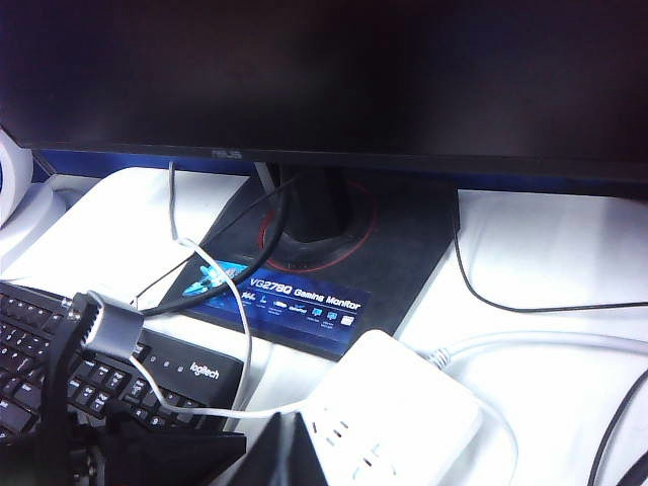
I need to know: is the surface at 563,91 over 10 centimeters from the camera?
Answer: yep
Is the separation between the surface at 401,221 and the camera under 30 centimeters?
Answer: nope
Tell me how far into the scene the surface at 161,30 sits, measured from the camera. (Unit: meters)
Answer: Estimated at 0.270 meters.
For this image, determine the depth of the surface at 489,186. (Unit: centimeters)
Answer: The depth is 43.1 centimeters.
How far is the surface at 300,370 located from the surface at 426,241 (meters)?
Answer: Estimated: 0.154 meters.
